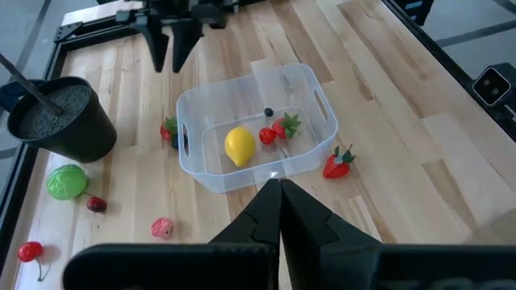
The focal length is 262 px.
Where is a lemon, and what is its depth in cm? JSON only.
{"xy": [240, 145], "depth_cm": 35.8}
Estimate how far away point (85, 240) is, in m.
0.35
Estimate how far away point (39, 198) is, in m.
0.39
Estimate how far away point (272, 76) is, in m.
0.46
